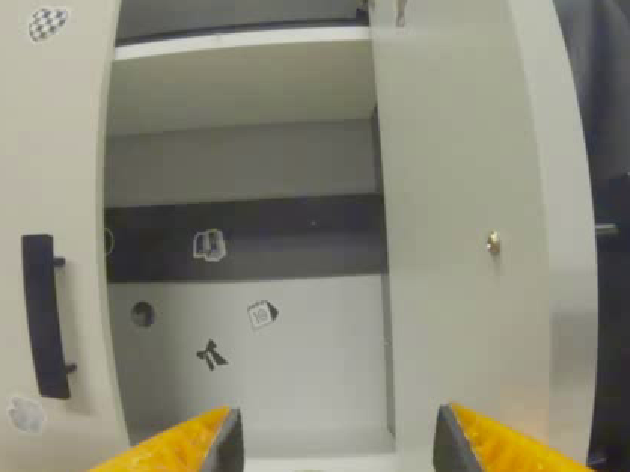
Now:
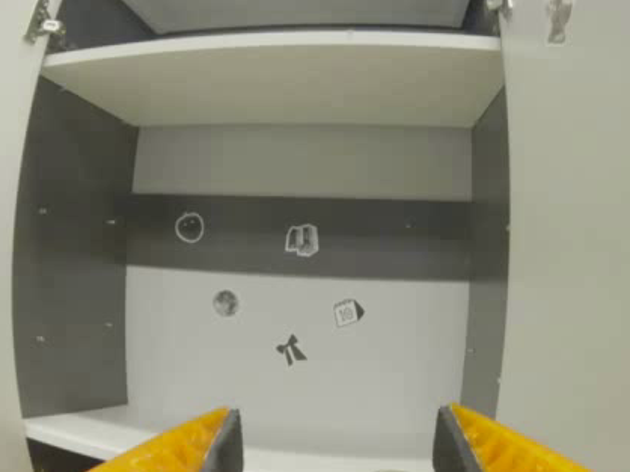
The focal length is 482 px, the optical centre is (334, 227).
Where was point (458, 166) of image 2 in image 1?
[360, 158]
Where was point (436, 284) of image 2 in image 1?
[346, 279]
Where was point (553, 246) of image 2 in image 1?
[415, 238]
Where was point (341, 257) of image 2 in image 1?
[250, 259]
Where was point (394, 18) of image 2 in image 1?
[284, 16]
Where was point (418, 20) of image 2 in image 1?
[304, 15]
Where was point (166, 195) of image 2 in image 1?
hidden
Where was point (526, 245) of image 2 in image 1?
[399, 237]
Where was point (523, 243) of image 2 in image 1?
[397, 236]
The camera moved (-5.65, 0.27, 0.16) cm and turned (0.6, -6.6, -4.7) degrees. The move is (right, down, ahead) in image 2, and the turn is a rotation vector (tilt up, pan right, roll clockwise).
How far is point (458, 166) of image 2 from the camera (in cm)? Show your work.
In image 1: (360, 158)
Lens distortion: too large to triangulate
Depth by eye ≈ 68.2 cm
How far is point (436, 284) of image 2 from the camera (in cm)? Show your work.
In image 1: (346, 279)
Lens distortion: too large to triangulate
Depth by eye ≈ 68.0 cm
